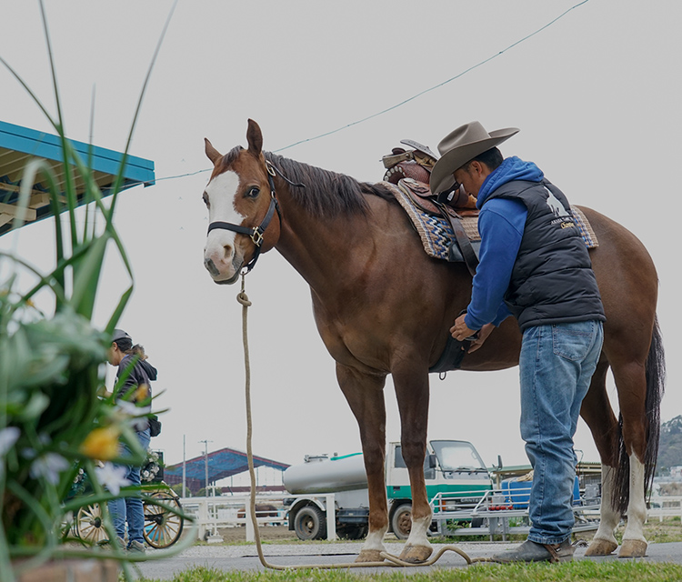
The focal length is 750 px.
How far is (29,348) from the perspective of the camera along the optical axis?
1.04m

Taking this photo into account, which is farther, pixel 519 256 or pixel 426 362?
pixel 426 362

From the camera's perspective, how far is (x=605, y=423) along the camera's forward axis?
5582 mm

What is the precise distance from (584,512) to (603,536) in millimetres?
8026

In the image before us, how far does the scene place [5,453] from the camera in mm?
966

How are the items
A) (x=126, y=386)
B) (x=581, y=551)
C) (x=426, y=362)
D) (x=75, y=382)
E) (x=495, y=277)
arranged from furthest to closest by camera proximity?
(x=126, y=386) > (x=581, y=551) > (x=426, y=362) > (x=495, y=277) > (x=75, y=382)

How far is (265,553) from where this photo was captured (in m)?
6.87

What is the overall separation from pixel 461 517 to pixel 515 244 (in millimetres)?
9946

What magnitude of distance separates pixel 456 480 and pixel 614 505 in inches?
472

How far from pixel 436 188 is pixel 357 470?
44.6 ft

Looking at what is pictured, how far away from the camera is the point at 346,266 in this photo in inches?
187

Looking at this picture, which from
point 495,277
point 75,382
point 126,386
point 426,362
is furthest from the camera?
point 126,386

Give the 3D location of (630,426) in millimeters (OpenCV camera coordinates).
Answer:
(1908, 896, 4926)

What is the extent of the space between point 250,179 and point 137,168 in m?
3.94

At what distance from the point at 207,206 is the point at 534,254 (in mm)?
1974

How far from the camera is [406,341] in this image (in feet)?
15.0

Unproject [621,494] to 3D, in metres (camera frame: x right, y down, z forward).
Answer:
(1.93, 1.40, 5.15)

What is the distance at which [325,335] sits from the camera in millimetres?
4910

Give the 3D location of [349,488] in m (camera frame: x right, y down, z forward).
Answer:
(0.20, 4.65, 17.58)

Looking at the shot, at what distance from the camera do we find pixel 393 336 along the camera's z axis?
4598 millimetres

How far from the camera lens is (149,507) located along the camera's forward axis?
9.12m

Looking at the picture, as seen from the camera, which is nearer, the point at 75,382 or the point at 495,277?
the point at 75,382

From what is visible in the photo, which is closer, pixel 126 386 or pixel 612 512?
pixel 612 512
